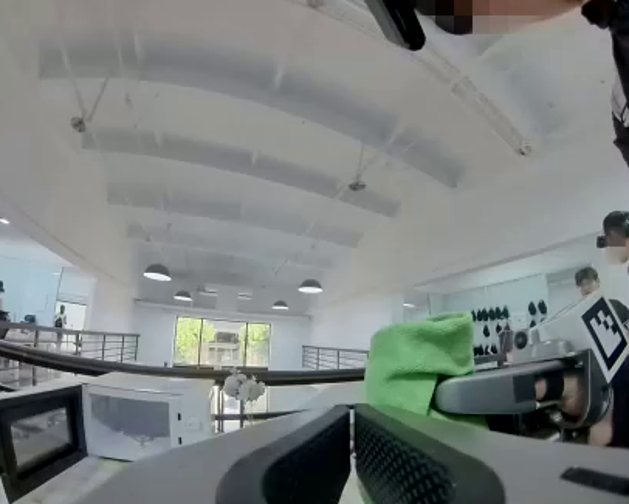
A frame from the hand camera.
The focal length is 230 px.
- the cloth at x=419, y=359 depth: 0.4 ft
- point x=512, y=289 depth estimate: 11.6 ft
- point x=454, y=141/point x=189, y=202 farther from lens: point x=189, y=202
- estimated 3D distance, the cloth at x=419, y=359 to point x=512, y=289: 16.7 ft
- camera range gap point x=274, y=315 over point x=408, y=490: 21.1 ft
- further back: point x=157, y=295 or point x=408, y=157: point x=157, y=295
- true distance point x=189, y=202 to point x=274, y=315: 12.0 ft
